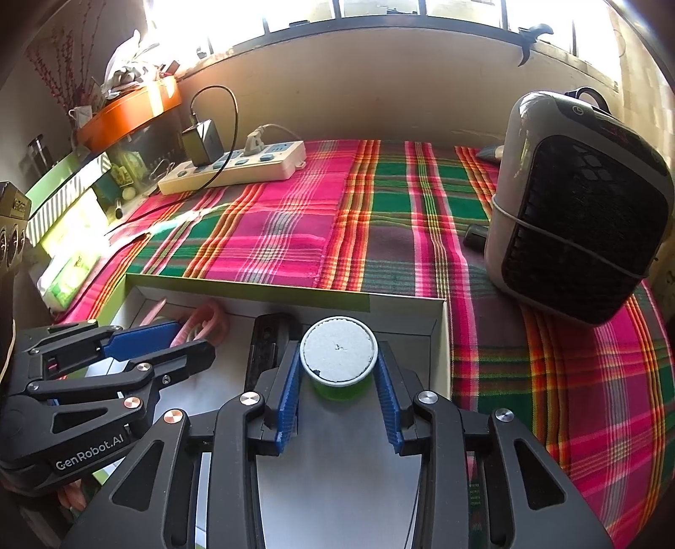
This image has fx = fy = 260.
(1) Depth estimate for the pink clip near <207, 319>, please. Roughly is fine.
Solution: Looks like 0.15 m.
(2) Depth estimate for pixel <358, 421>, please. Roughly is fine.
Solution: Looks like 0.12 m.
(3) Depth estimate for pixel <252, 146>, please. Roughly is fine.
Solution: Looks like 0.31 m.
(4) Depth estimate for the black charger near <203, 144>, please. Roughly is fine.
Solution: Looks like 0.30 m.
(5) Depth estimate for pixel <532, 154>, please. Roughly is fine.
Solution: Looks like 0.08 m.
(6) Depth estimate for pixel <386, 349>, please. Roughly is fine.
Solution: Looks like 0.11 m.
